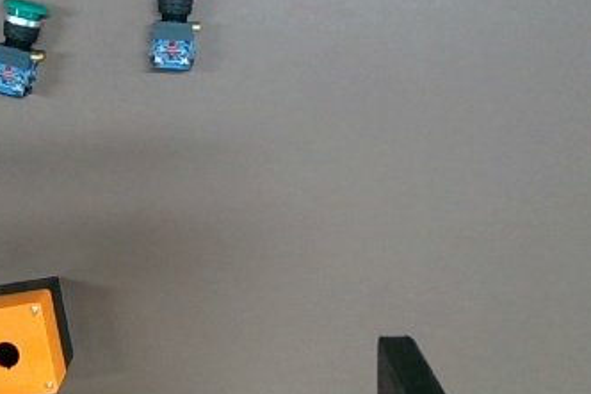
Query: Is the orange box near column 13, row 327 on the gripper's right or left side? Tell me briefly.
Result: For the orange box near column 13, row 327, it's left.
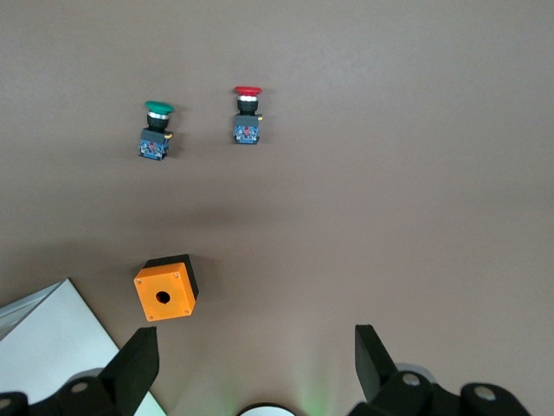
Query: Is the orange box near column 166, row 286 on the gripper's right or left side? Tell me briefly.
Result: For the orange box near column 166, row 286, it's left.
